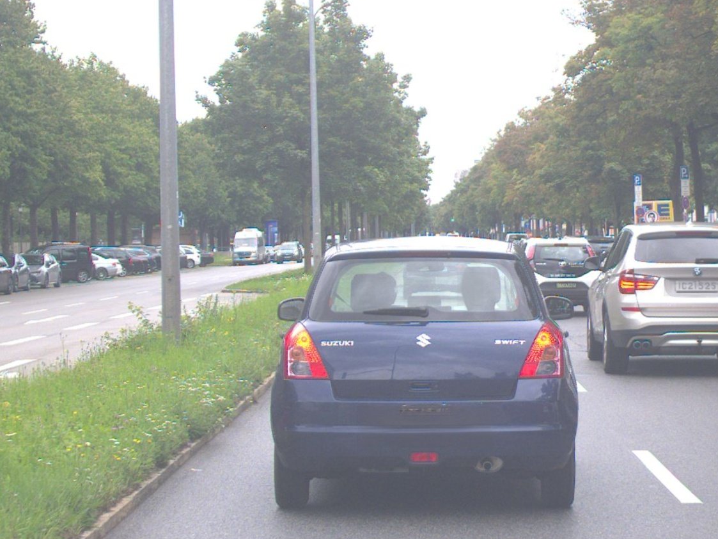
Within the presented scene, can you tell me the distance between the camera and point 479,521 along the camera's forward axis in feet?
38.6

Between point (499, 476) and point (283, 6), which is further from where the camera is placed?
point (283, 6)

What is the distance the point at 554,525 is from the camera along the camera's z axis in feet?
37.1

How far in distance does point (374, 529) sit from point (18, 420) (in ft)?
11.6

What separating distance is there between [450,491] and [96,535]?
2.09 m

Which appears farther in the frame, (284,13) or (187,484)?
(284,13)

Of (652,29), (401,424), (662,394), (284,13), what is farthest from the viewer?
(284,13)

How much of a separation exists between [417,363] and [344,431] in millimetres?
501

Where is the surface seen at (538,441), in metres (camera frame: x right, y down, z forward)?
(0.91, 0.87, 11.11)

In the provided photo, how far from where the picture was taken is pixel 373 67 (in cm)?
7245

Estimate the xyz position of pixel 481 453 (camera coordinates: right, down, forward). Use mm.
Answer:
(619, 919, 11026)

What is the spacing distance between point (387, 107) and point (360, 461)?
62.1 metres

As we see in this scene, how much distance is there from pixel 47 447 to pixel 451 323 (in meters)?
2.70

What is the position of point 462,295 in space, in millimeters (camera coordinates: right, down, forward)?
(523, 129, 11068)

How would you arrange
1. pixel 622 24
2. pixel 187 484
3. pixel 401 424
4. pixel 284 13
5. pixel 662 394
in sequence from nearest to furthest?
pixel 401 424
pixel 187 484
pixel 662 394
pixel 622 24
pixel 284 13

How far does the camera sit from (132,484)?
1171cm

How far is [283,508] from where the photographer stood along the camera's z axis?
11.3 metres

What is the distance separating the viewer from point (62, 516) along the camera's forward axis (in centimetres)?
1002

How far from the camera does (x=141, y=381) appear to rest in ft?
55.9

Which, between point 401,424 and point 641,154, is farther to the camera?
point 641,154

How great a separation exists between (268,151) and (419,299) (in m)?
59.6

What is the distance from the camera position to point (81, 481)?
11014mm

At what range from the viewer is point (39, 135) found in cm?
7866
